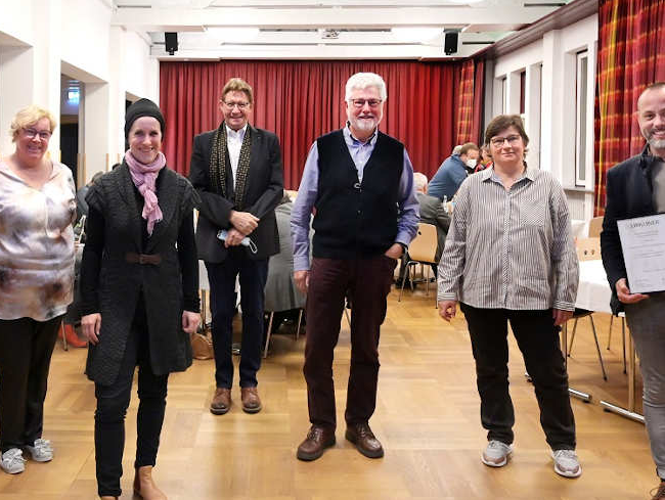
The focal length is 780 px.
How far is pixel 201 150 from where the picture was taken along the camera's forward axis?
398cm

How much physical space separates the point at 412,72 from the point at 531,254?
10.5m

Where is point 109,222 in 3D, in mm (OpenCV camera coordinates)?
(-708, -88, 2455)

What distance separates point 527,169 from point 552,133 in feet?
23.0

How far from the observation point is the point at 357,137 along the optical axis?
334cm

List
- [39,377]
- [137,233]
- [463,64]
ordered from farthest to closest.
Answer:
[463,64] > [39,377] > [137,233]

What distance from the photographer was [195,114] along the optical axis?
13.3m

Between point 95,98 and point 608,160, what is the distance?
20.0ft

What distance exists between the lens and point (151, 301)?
8.17 feet

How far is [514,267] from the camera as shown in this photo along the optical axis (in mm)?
3098

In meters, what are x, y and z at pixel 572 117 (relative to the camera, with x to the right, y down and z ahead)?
(2.91, -1.62, 9.74)

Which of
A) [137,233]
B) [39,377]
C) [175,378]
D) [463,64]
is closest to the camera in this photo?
[137,233]

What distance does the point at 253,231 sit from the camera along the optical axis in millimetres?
3874

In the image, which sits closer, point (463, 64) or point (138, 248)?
point (138, 248)

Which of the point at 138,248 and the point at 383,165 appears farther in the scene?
the point at 383,165

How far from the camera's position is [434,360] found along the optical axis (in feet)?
17.6

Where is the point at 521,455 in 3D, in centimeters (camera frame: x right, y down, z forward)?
(83, 91, 350)

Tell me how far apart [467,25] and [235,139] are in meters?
6.46

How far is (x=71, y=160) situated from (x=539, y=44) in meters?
8.57

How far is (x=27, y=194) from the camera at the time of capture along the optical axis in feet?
9.68

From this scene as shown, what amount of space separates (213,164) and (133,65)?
7.81 m

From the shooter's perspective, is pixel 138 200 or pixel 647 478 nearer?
pixel 138 200

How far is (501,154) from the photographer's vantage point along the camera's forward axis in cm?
315
